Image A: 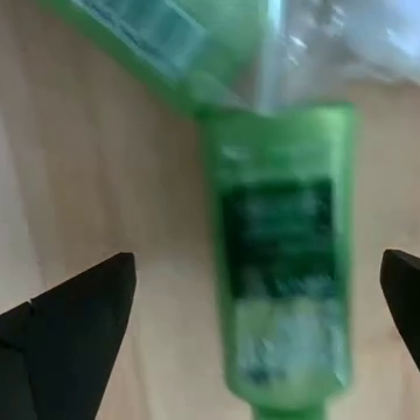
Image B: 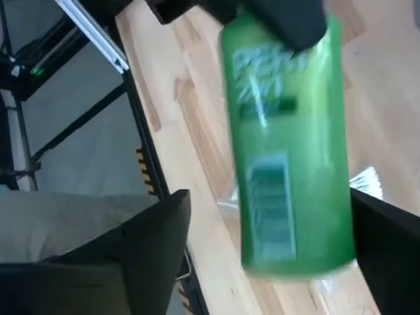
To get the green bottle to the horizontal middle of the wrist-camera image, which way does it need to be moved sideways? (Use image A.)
Left.
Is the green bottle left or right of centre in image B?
Right.
